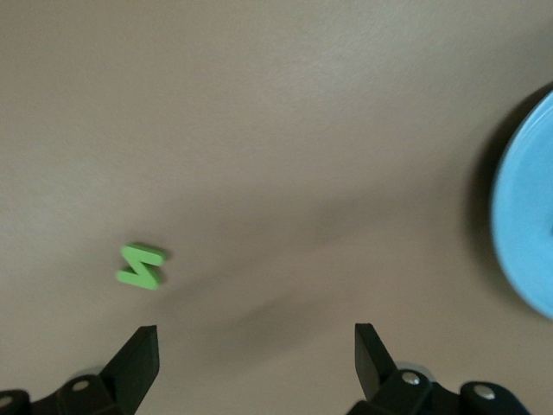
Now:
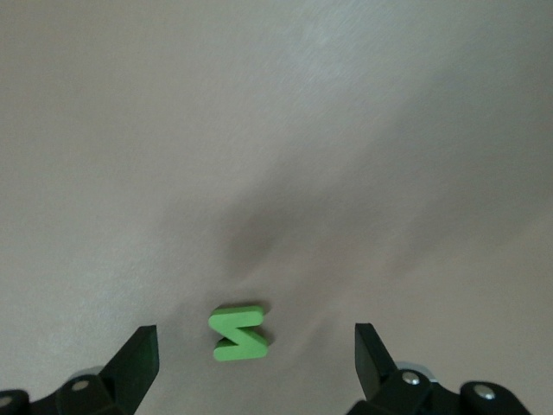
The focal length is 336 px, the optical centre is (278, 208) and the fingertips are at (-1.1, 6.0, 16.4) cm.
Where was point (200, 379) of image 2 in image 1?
[100, 288]
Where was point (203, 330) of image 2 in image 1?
[115, 253]
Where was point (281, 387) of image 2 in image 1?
[158, 316]
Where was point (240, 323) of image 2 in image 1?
[144, 259]
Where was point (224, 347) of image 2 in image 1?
[126, 272]
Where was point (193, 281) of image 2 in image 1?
[122, 216]
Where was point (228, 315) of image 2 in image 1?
[138, 250]
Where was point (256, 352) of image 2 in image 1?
[148, 284]
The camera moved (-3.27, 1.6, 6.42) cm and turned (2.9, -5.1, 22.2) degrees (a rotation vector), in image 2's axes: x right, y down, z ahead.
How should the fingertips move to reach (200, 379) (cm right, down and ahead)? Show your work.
Same point in image 1: (100, 288)
Lens distortion: small
Without the rotation = (100, 288) rotated by (-2.9, 5.1, -22.2) degrees = (178, 357)
Parallax in x = 178 - 200 = -22 px
Pixels from centre = 178 - 278 = -100 px
Depth = (focal length * move right - pixels from centre * move ahead) / parallax = (336 * (-3.27) - (-100) * 6.42) / (-22) = (-1098.72 - (-642)) / (-22) = -456.72 / (-22) = 20.8 cm
Right of the camera = (x - centre x) * depth / focal length = (200 - 278) * 20.8 / 336 = -4.8 cm
Down from the camera = (y - centre y) * depth / focal length = (379 - 208) * 20.8 / 336 = 10.6 cm
Offset = (right, down, depth) - fingertips = (-4.8, 10.6, 20.8) - (-1.1, 6.0, 16.4) = (-3.7, 4.6, 4.4) cm
Between the fingers? no
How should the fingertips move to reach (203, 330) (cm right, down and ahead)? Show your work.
Same point in image 1: (115, 253)
Lens distortion: small
Without the rotation = (115, 253) rotated by (-2.9, 5.1, -22.2) degrees = (179, 320)
Parallax in x = 179 - 203 = -24 px
Pixels from centre = 179 - 278 = -99 px
Depth = (focal length * move right - pixels from centre * move ahead) / parallax = (336 * (-3.27) - (-99) * 6.42) / (-24) = (-1098.72 - (-635.58)) / (-24) = -463.14 / (-24) = 19.3 cm
Right of the camera = (x - centre x) * depth / focal length = (203 - 278) * 19.3 / 336 = -4.3 cm
Down from the camera = (y - centre y) * depth / focal length = (330 - 208) * 19.3 / 336 = 7.0 cm
Offset = (right, down, depth) - fingertips = (-4.3, 7.0, 19.3) - (-1.1, 6.0, 16.4) = (-3.2, 1.0, 2.9) cm
Between the fingers? no
